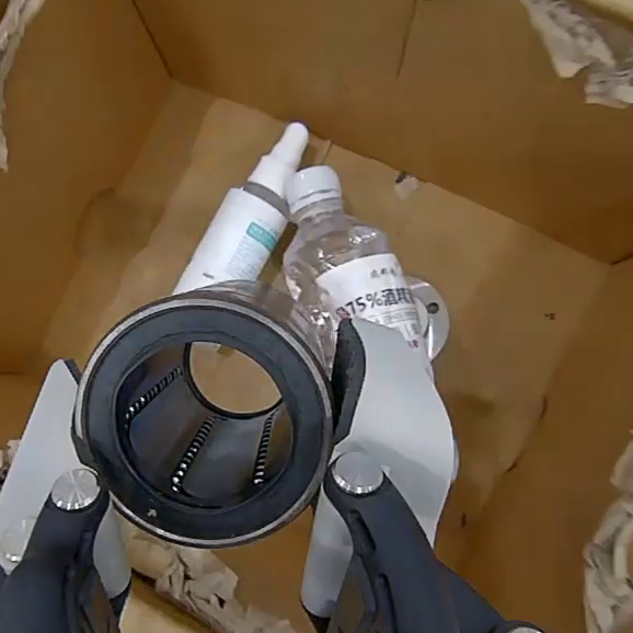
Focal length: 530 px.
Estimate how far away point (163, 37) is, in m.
0.28
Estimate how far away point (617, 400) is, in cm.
21.1
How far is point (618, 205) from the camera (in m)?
0.23
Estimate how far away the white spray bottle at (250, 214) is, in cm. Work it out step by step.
Actual span: about 3.7 cm
Edge pixels: (224, 200), (283, 233)
Span in the image = sqrt((283 - 224)^2 + (233 - 200)^2) = 68 px
Distance = focal length * actual span / span in the image = 530 * 3.7 / 68 = 28.8 cm
